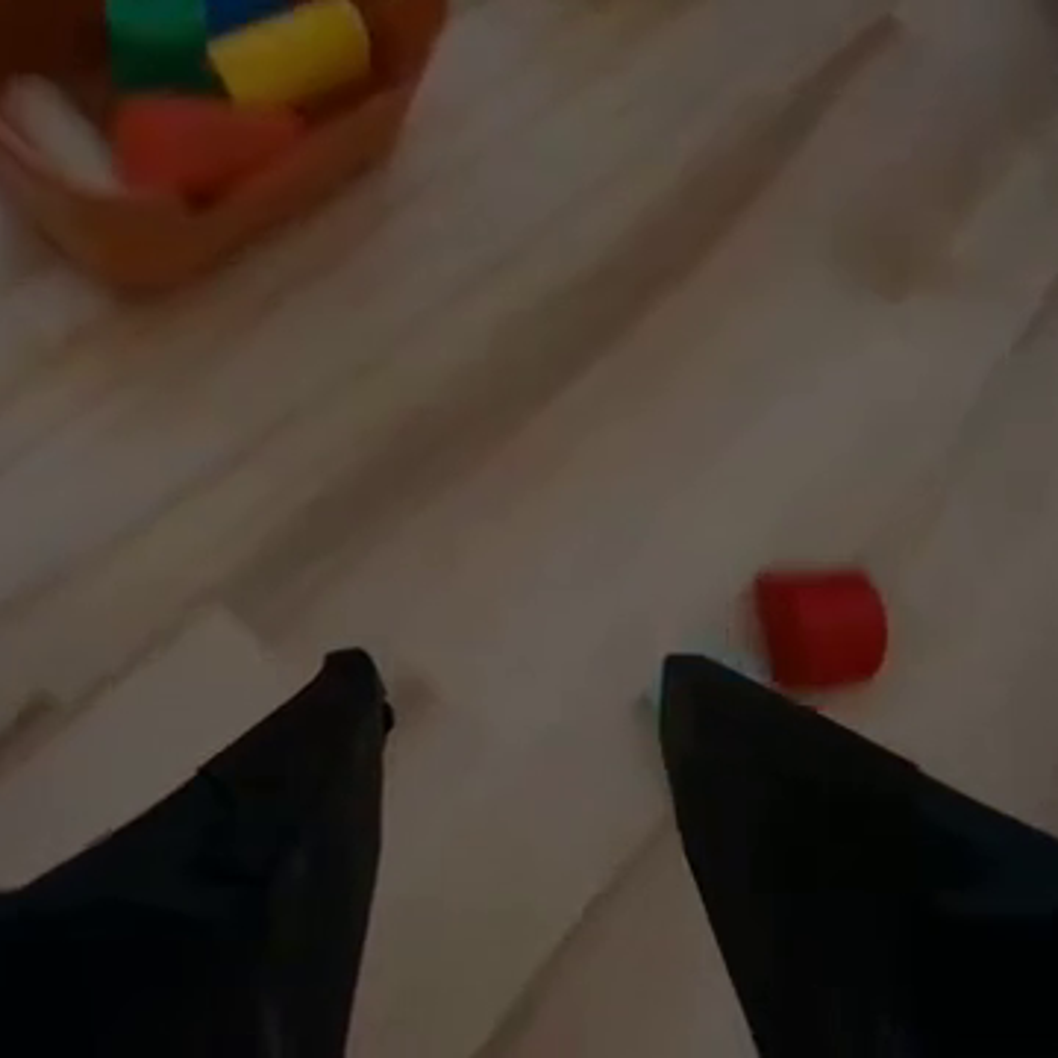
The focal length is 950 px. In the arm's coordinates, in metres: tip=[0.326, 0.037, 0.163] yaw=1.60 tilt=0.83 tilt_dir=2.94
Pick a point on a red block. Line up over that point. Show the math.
Red block: at (815, 624)
Spot straight below the gripper: (337, 875)
Gap right in the image ≈ 0.138 m
Gap up in the image ≈ 0.073 m
Image right, in the arm's axes = (cos(yaw), sin(yaw)) = (cos(1.60), sin(1.60)) = (-0.029, 1.000)
Image up, in the arm's axes = (-sin(yaw), cos(yaw)) = (-1.000, -0.029)
Move = gap right · image right + gap up · image up = 0.138 · (-0.029, 1.000) + 0.073 · (-1.000, -0.029) = (-0.077, 0.136) m
Goal = tip + move = (0.326, 0.037) + (-0.077, 0.136) = (0.249, 0.173) m
Length of the move = √((-0.077)² + 0.136²) = 0.156 m
Already lined up (within 0.02 m)? 0.156 ≥ 0.02, so no
